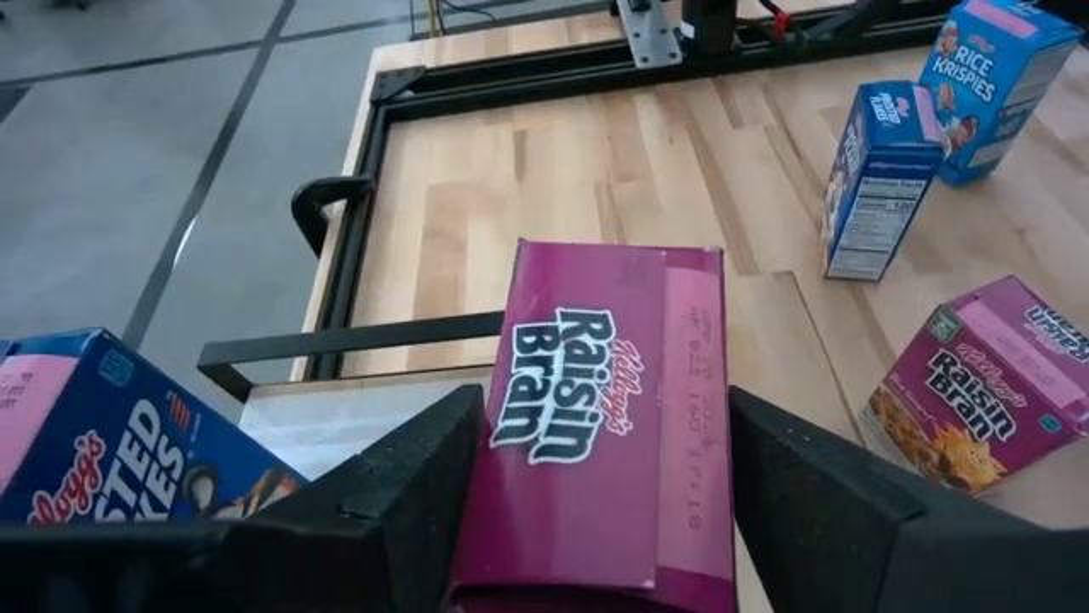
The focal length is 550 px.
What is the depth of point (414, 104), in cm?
61.1
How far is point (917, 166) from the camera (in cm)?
32.9
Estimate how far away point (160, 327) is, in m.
1.662
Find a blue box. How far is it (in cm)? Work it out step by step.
Location: (1004, 48)
Edge pixels: (932, 54), (1030, 116)
Apparent size = √((1030 − 932)² + (116 − 54)²) = 116 px
Real size ≈ 8.5 cm
Depth = focal length × real size / apparent size = 550 × 8.5 / 116 = 40.3 cm
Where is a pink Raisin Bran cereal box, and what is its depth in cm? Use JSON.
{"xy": [599, 520], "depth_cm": 8.1}
